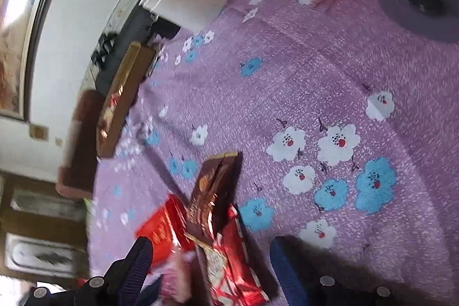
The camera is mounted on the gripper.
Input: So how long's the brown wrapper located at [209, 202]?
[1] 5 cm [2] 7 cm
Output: [2]
